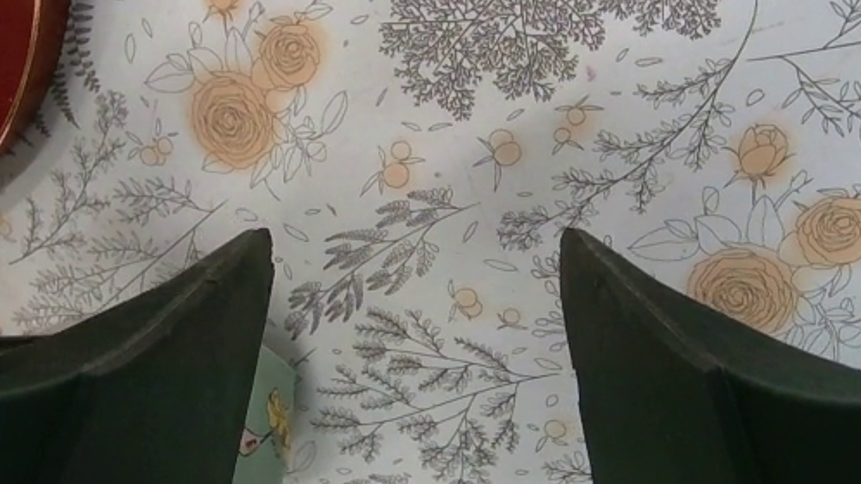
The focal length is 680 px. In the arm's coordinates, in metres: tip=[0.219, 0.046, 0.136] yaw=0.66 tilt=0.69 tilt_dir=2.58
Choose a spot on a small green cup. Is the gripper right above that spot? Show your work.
Small green cup: at (265, 445)
Spot straight below the gripper: (506, 138)
Error right in the image ≈ -0.094 m
Error up in the image ≈ -0.132 m
Image right, in the arm's axes = (cos(yaw), sin(yaw)) = (cos(0.66), sin(0.66)) = (0.790, 0.613)
Image up, in the arm's axes = (-sin(yaw), cos(yaw)) = (-0.613, 0.790)
Move = error right × image right + error up × image up = -0.094 × (0.790, 0.613) + (-0.132) × (-0.613, 0.790) = (0.007, -0.162) m
Target = tip + move = (0.219, 0.046) + (0.007, -0.162) = (0.226, -0.116) m
Distance to move = √(0.007² + (-0.162)²) = 0.162 m
Lined up (within 0.02 m)? 0.162 ≥ 0.02, so no
